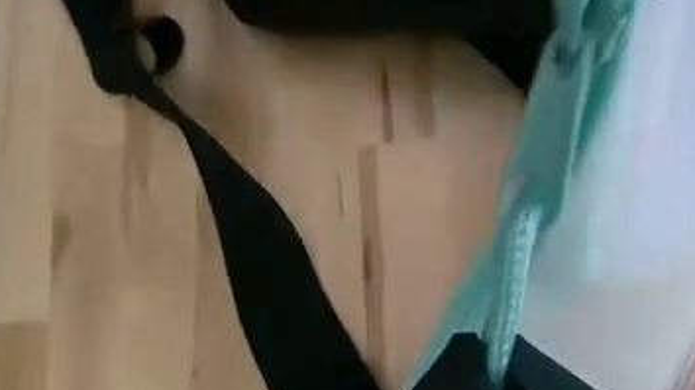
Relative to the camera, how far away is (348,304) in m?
0.311

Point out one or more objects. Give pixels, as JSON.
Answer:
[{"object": "teal cord", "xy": [519, 273]}]

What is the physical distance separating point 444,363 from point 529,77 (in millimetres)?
246

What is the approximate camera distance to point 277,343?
310 mm

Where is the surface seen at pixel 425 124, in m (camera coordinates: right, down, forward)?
(0.040, -0.035, 0.325)

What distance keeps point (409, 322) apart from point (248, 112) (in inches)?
5.68

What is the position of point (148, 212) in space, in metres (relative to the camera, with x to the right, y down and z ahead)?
(-0.105, 0.010, 0.359)

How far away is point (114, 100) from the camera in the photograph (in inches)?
15.15

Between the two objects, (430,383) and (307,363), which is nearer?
(430,383)

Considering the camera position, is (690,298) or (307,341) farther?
(307,341)

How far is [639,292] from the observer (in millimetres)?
219

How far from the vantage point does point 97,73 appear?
39.0 centimetres

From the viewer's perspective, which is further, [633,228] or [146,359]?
[146,359]

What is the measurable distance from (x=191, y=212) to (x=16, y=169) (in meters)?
0.116

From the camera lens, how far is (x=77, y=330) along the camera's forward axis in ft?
1.154

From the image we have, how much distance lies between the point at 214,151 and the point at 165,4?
0.105 meters

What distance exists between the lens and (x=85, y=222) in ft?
1.210

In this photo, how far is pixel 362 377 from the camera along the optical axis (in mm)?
295
